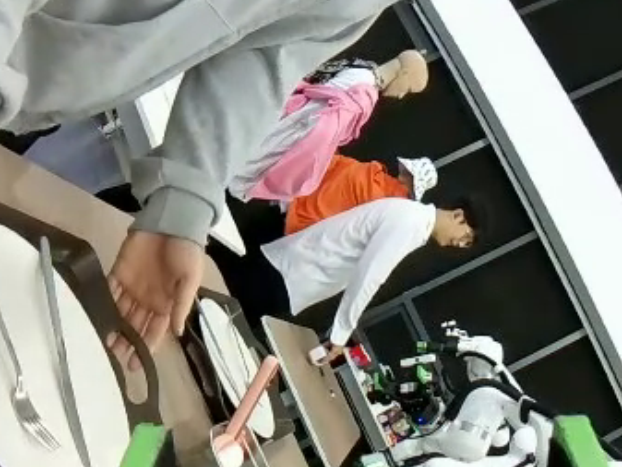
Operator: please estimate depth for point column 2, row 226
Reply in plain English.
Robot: I'd estimate 58 cm.
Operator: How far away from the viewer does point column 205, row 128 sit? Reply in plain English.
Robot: It's about 75 cm away.
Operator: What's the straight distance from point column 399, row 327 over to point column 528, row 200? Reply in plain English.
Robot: I'd say 135 cm.
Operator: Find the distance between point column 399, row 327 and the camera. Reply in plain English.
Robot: 486 cm.
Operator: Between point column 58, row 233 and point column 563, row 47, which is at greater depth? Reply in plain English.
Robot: That's point column 563, row 47.
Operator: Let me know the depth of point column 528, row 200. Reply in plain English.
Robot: Close to 478 cm.
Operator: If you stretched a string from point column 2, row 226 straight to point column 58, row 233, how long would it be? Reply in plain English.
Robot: Straight line: 9 cm.
